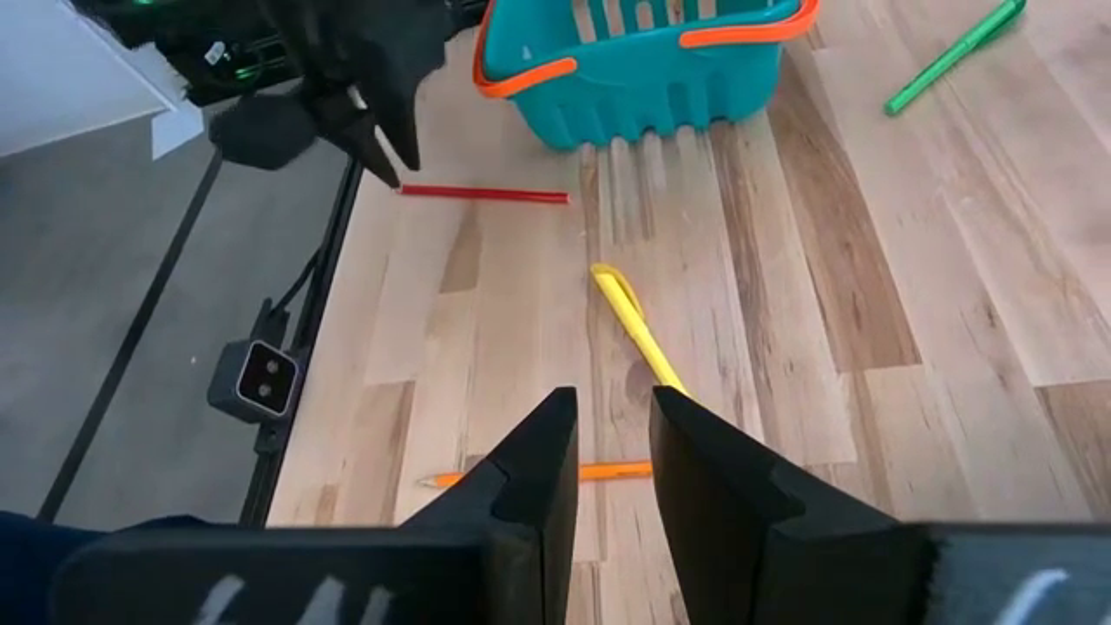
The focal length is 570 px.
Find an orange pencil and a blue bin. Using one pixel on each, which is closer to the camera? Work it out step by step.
Orange pencil: at (608, 469), depth ≈ 31.6 cm
Blue bin: at (665, 77), depth ≈ 38.0 cm
Compare the depths: 31.6 < 38.0
Answer: orange pencil
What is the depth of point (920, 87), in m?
0.390
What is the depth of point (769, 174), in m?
0.394
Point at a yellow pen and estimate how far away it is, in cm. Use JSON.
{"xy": [615, 287], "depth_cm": 37.0}
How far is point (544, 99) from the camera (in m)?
0.400
